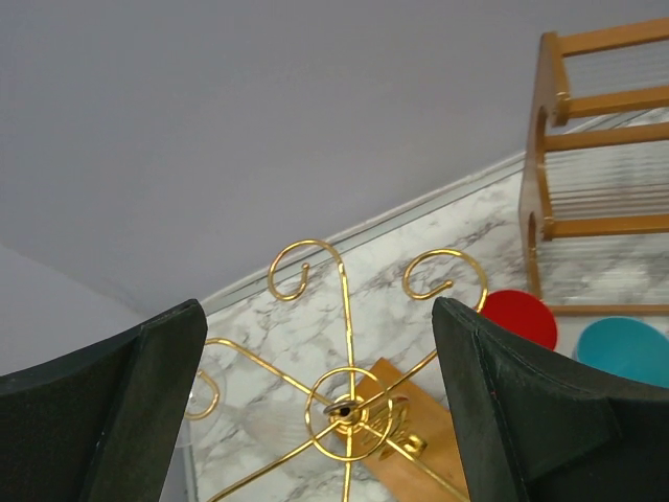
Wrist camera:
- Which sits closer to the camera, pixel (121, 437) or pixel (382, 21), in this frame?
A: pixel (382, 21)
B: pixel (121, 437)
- B
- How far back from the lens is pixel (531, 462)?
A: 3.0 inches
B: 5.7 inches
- A
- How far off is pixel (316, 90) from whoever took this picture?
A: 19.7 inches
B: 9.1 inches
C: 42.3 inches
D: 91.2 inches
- A
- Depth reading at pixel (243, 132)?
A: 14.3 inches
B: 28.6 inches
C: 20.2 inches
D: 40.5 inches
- C
